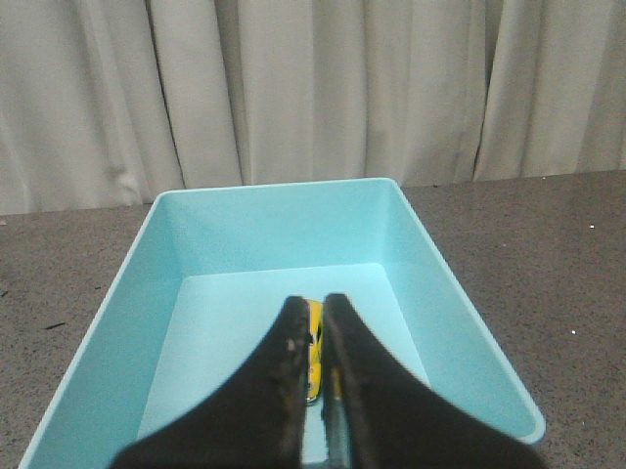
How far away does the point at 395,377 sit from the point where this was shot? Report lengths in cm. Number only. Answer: 7.5
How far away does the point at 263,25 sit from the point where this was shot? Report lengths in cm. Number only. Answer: 59.3
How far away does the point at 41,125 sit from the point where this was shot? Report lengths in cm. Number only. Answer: 61.7
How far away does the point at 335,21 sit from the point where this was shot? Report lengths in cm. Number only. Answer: 60.4
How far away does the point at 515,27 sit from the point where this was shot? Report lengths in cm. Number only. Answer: 61.6
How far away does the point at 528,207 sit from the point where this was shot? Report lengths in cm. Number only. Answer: 65.0
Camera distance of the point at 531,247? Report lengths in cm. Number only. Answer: 56.1
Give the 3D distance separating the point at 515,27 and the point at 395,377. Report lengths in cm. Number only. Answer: 64.9
